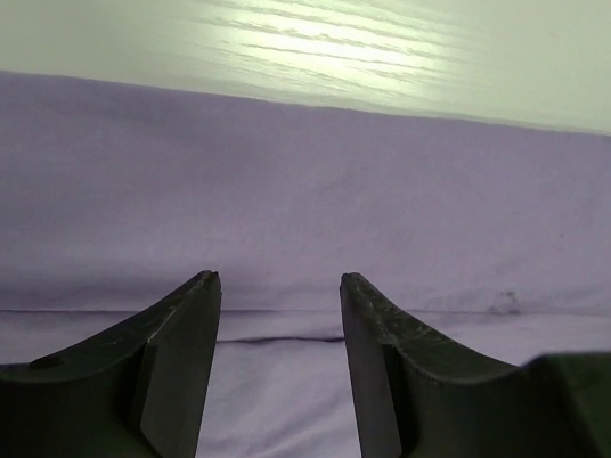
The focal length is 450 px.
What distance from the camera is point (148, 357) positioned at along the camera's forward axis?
80 millimetres

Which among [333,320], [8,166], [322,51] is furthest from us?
[333,320]

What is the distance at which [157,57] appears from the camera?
0.565 ft

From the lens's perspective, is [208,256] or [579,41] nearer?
[208,256]

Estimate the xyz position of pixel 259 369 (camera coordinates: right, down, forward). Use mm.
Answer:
(-23, 69, 218)

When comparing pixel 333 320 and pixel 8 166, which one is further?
pixel 333 320

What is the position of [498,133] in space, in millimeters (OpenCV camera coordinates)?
(100, -49, 232)

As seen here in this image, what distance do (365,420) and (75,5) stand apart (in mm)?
169

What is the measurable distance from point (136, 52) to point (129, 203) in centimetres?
5.9

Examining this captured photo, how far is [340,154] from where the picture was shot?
20.8 cm

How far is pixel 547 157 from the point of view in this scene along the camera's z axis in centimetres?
24.5

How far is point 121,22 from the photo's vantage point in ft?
0.542

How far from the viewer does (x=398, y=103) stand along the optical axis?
0.691 ft

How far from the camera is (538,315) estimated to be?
0.888 feet

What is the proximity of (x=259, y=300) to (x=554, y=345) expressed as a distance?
19.7 centimetres

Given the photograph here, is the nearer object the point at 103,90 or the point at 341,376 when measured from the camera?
the point at 103,90

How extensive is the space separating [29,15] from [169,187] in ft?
0.255

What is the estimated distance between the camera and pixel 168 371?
0.298 feet

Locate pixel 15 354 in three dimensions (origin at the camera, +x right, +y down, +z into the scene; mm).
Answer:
(-120, 52, 179)

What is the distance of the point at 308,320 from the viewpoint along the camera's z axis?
222 millimetres

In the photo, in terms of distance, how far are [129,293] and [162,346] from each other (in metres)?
0.115

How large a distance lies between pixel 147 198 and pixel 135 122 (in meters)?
0.031

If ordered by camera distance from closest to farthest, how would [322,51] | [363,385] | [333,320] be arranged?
[363,385], [322,51], [333,320]
